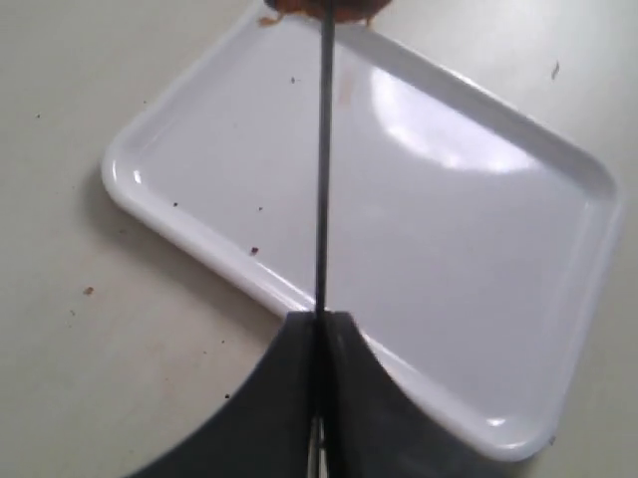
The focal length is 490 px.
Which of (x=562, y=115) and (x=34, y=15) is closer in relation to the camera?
(x=34, y=15)

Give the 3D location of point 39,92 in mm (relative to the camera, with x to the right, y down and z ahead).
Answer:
(-155, -70, 277)

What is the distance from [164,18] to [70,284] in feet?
0.592

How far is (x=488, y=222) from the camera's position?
0.284m

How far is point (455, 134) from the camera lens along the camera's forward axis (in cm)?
30.8

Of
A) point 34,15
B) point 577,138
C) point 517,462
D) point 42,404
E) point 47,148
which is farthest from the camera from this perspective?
point 577,138

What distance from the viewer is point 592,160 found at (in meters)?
0.311

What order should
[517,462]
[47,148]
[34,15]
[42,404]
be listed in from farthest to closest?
[34,15]
[47,148]
[517,462]
[42,404]

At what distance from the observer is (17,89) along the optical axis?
0.275 m

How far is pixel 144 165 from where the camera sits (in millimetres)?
265

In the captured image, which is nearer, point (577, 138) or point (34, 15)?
point (34, 15)

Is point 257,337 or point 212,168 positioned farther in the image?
point 212,168

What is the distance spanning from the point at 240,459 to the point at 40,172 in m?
0.240

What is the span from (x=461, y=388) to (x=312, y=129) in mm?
162

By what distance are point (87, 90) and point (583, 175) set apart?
302mm

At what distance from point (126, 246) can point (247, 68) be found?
0.133 meters

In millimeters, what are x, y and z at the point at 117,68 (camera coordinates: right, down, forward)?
(-118, -88, 292)

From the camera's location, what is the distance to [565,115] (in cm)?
33.2

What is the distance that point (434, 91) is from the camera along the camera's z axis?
321 mm

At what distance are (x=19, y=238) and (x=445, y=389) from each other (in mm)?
217

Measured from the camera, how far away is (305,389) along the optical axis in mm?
82

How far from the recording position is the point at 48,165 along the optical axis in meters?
0.257

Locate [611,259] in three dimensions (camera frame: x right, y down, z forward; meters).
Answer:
(0.171, 0.025, 0.288)
